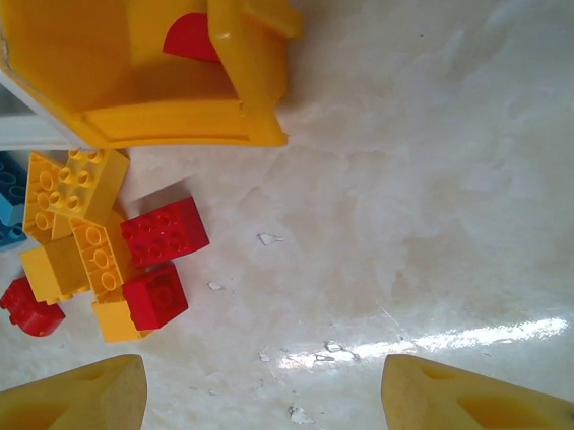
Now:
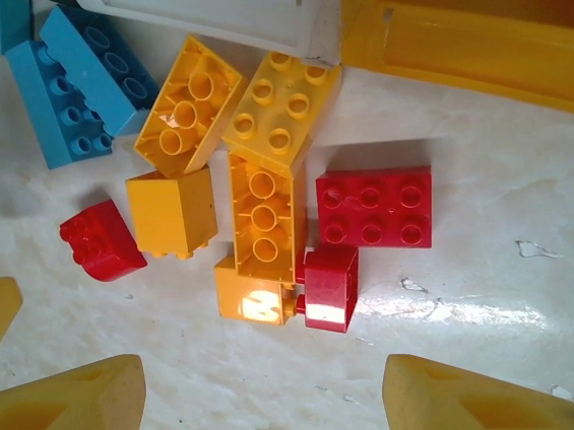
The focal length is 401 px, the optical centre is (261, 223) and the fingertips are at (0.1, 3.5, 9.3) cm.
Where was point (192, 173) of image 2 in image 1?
[60, 239]
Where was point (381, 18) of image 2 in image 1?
[82, 121]
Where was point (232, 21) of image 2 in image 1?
[35, 139]
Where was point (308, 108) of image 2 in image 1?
[89, 179]
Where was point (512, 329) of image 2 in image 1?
[284, 302]
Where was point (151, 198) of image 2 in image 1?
[34, 262]
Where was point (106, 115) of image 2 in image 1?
out of view
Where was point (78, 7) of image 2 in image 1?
out of view
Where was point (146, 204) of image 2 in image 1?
[32, 266]
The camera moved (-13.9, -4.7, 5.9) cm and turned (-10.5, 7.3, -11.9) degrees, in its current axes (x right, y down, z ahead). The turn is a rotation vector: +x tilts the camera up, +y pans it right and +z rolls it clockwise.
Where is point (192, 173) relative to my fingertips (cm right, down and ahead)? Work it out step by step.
In image 1: (60, 239)
Lens distortion: small
Corrected for the turn = (60, 239) rotated by (10.5, -7.3, 11.9) degrees = (-4, 112)
Disparity in x = -4 - 192 = -196 px
Pixels from centre = -4 - 261 = -265 px
Depth = (focal length * move right - pixels from centre * move ahead) / disparity = (401 * (-13.9) - (-265) * 5.9) / (-196) = (-5573.9 - (-1563.5)) / (-196) = -4010.4 / (-196) = 20.5 cm
Right of the camera = (x - centre x) * depth / focal length = (192 - 261) * 20.5 / 401 = -3.5 cm
Down from the camera = (y - centre y) * depth / focal length = (173 - 223) * 20.5 / 401 = -2.6 cm
From the fingertips = (right, down, depth) - fingertips = (-3.5, -2.6, 20.5) - (0.1, 3.5, 9.3) = (-3.6, -6.1, 11.2) cm
Between the fingers? no
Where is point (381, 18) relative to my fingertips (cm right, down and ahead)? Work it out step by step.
In image 1: (82, 121)
Lens distortion: small
Corrected for the turn = (82, 121) rotated by (10.5, -7.3, 11.9) degrees = (37, -19)
Disparity in x = 37 - 381 = -344 px
Pixels from centre = 37 - 261 = -224 px
Depth = (focal length * move right - pixels from centre * move ahead) / disparity = (401 * (-13.9) - (-224) * 5.9) / (-344) = (-5573.9 - (-1321.6)) / (-344) = -4252.3 / (-344) = 12.4 cm
Right of the camera = (x - centre x) * depth / focal length = (381 - 261) * 12.4 / 401 = 3.7 cm
Down from the camera = (y - centre y) * depth / focal length = (18 - 223) * 12.4 / 401 = -6.3 cm
From the fingertips = (right, down, depth) - fingertips = (3.7, -6.3, 12.4) - (0.1, 3.5, 9.3) = (3.6, -9.8, 3.1) cm
Between the fingers? no
